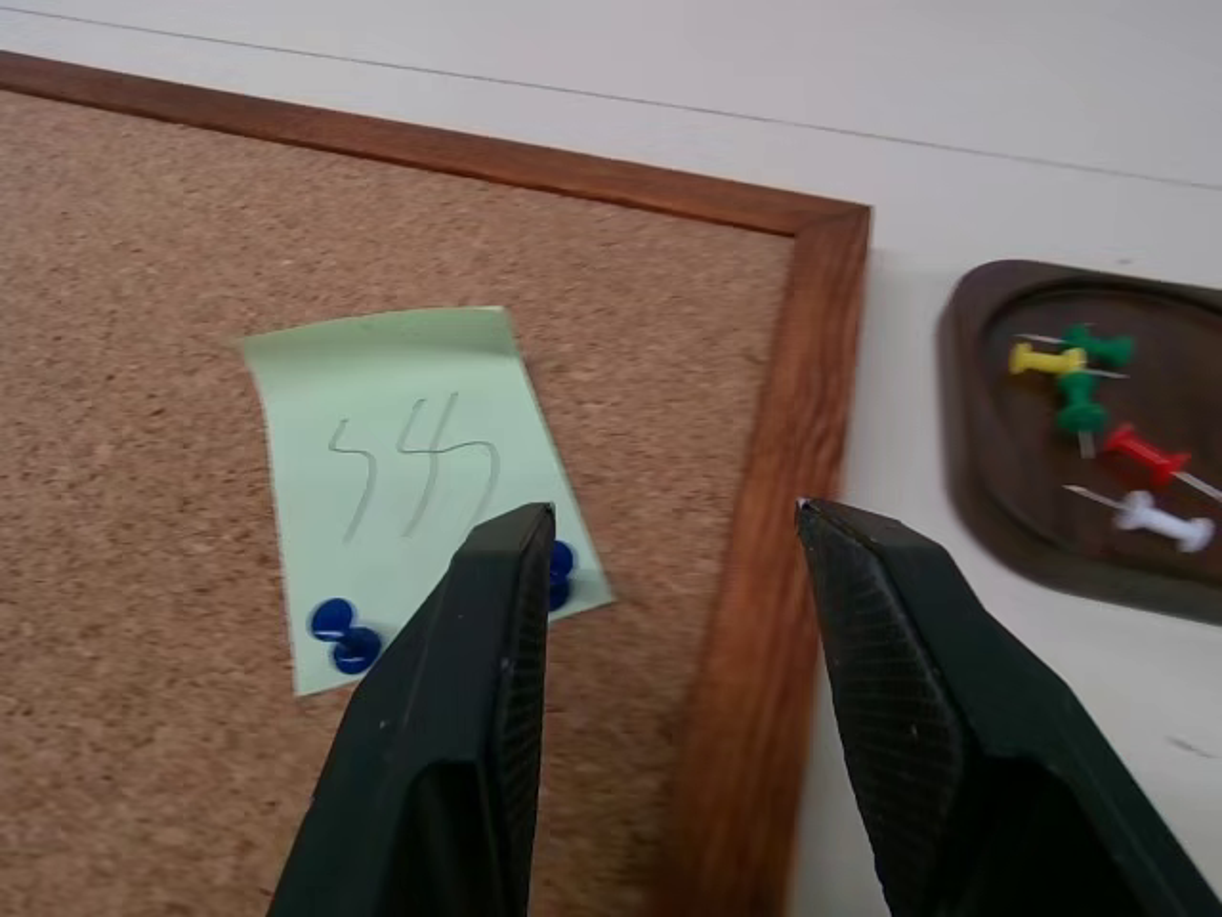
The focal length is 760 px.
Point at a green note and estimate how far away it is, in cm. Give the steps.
Position in the image: (415, 478)
Edge pixels: (277, 517), (549, 434)
Apparent size = √((549 − 277)² + (517 − 434)²) = 284 px
Real size ≈ 5.1 cm
Depth = focal length × real size ÷ apparent size = 760 × 5.1 ÷ 284 = 13.6 cm
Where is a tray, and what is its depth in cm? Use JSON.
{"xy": [1098, 459], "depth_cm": 14.7}
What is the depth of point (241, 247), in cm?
18.0
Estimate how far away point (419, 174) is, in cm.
20.2
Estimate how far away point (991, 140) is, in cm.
24.2
